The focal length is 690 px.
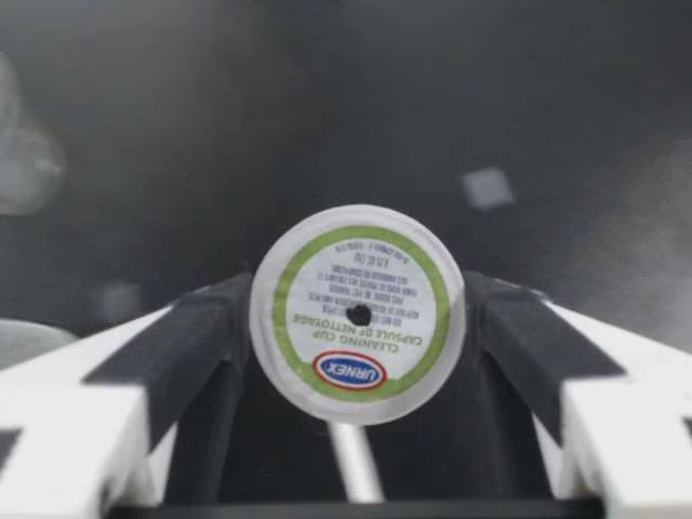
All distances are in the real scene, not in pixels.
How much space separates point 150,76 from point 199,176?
0.071 metres

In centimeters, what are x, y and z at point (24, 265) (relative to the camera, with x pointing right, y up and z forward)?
(-18.8, -0.5, 37.8)

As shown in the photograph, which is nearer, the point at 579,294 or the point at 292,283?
the point at 292,283

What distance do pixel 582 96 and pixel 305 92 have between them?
0.145 metres

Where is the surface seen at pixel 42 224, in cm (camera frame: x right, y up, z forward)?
(-18.0, 1.8, 38.2)

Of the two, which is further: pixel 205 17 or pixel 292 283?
pixel 205 17

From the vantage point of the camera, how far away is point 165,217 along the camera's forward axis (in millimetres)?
371

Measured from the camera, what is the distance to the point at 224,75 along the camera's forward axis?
15.19 inches

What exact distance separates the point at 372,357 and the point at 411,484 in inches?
8.16

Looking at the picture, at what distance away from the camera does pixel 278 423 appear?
335mm

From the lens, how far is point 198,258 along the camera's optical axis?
36.2 centimetres

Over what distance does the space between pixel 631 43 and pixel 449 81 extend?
0.094 meters

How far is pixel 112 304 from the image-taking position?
36.4cm

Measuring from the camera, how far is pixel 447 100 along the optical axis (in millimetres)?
361

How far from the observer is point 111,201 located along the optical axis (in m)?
0.378

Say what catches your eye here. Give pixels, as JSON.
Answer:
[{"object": "capsule", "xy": [358, 314]}]

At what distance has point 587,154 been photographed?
342 mm

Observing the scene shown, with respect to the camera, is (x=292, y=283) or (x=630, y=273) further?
(x=630, y=273)
